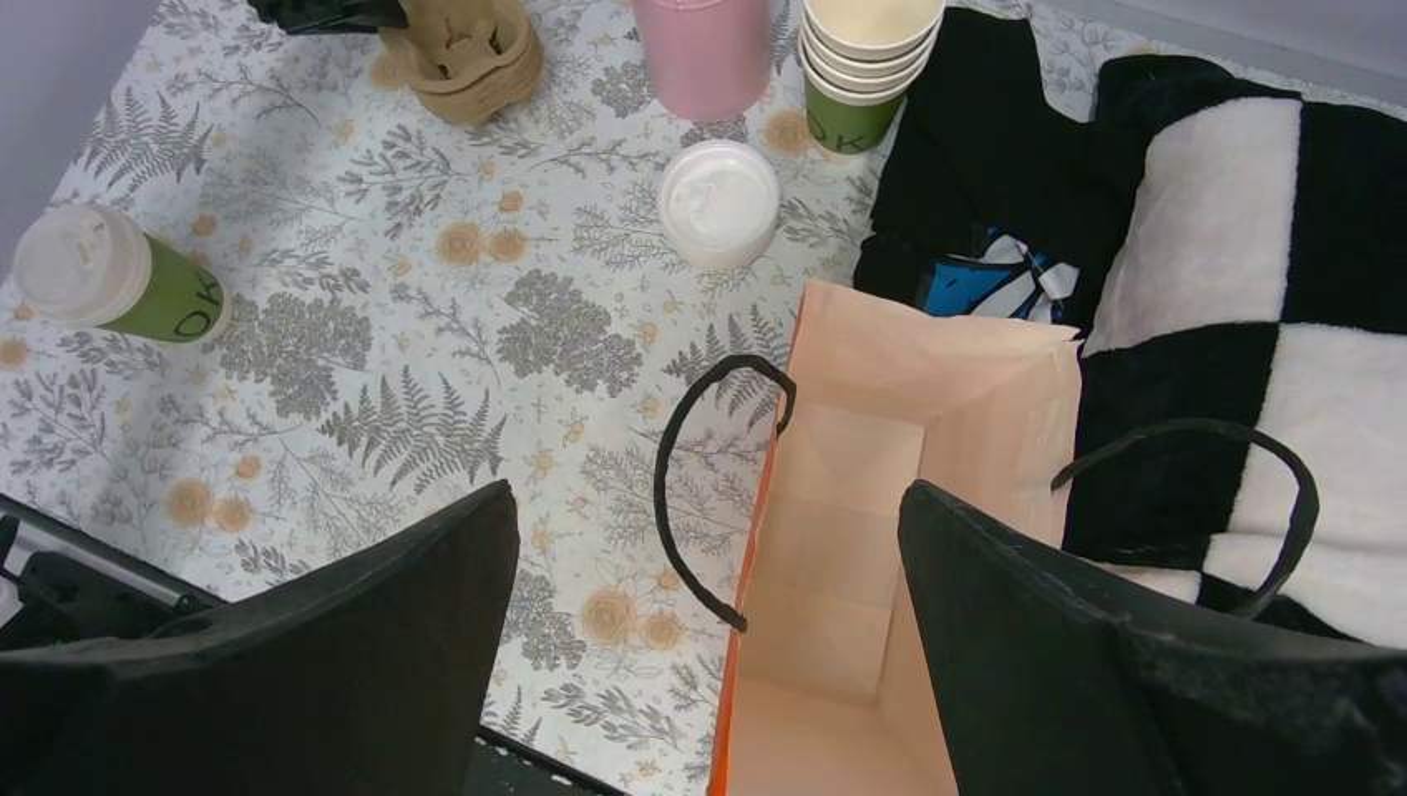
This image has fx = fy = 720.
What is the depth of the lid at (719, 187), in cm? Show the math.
Real size ≈ 9.7 cm
Endpoints: (719, 141), (719, 267)
Size in pixels = 267 - 141 = 126 px
Depth = focal length · real size / size in pixels = 720 · 9.7 / 126 = 55.4 cm
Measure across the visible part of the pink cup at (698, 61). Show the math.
Real size ≈ 9.6 cm
Endpoints: (646, 61), (769, 61)
Size in pixels = 769 - 646 = 123 px
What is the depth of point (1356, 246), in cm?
36.3
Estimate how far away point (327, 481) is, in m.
0.573
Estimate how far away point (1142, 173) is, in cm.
48.1
